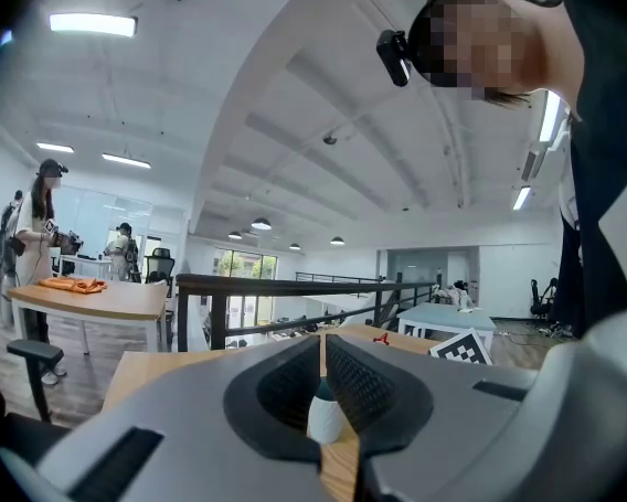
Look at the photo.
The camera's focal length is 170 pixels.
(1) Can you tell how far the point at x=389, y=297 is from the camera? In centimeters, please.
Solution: Roughly 538.0 centimeters from the viewpoint.
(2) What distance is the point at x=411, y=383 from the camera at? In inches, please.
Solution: Roughly 3.1 inches from the viewpoint.
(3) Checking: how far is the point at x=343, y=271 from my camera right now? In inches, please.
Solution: 281.6 inches, roughly.
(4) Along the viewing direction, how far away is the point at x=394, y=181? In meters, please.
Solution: The point at x=394, y=181 sits about 4.326 meters away.
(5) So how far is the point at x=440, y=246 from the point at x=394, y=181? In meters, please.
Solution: Looks like 2.660 meters.
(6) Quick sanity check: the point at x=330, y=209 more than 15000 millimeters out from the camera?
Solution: Nope
